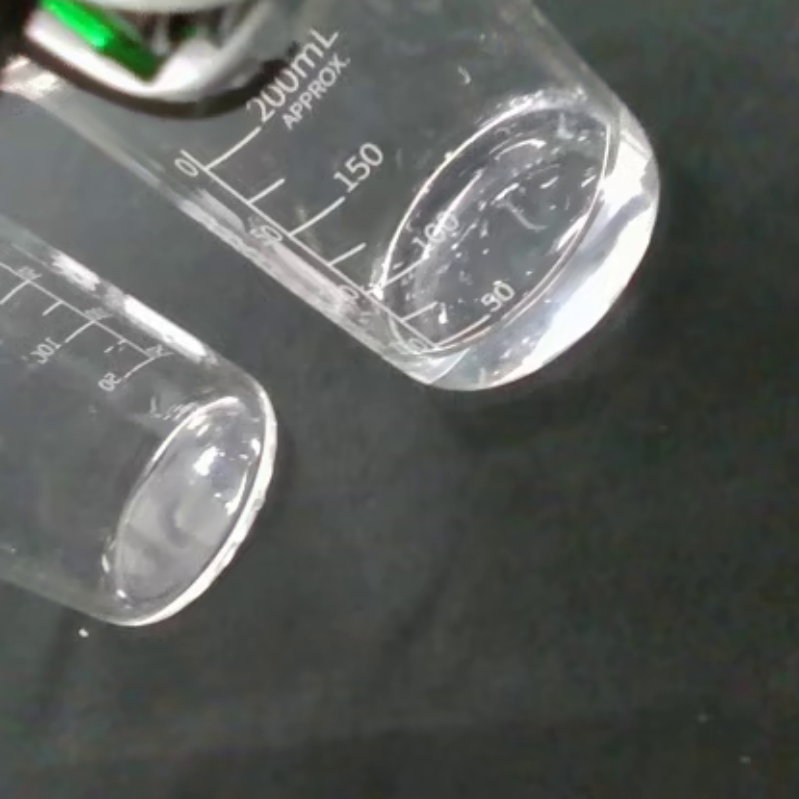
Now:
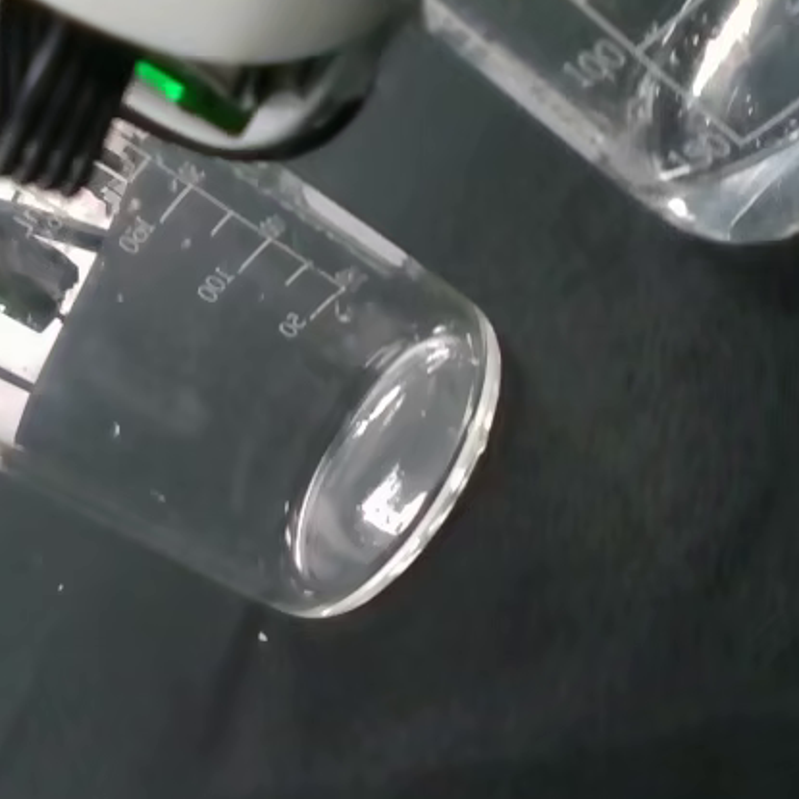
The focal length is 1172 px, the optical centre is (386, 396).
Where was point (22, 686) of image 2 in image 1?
out of view
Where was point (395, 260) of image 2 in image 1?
[200, 351]
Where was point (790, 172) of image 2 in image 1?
[471, 357]
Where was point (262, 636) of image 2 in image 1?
[83, 633]
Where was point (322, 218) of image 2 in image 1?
[138, 317]
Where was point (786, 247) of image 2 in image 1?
[470, 397]
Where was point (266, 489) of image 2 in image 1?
[91, 524]
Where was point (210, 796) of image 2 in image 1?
[44, 759]
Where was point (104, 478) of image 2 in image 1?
out of view
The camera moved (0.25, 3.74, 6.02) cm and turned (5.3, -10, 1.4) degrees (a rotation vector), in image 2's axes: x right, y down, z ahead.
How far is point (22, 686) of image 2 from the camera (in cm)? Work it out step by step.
Same point in image 1: out of view, so can't triangulate
Estimated depth: about 31.9 cm
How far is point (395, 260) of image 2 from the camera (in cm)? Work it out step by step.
Same point in image 1: (200, 351)
Lens distortion: small
Without the rotation = (200, 351) rotated by (-5.3, 10, -1.4) degrees = (406, 462)
Parallax in y = 462 - 260 = 202 px
Pixels from centre = 462 - 396 = 66 px
Depth = (focal length * move down - pixels from centre * move ahead) / parallax = (1172 * 3.74 - 66 * 6.02) / 202 = (4383.28 - 397.32) / 202 = 3985.96 / 202 = 19.7 cm
